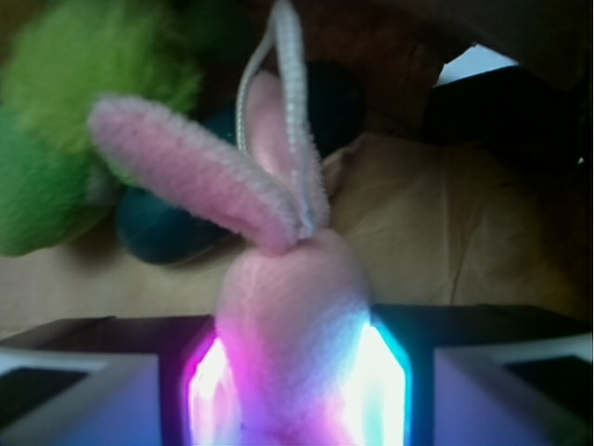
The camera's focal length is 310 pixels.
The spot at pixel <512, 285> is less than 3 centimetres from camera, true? No
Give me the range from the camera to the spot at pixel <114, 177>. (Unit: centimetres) 6.6
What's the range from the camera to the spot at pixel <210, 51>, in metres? 0.066
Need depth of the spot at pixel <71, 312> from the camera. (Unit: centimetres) 7.7
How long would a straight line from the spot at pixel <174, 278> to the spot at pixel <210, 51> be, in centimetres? 5.5
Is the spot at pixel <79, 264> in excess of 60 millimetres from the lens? Yes
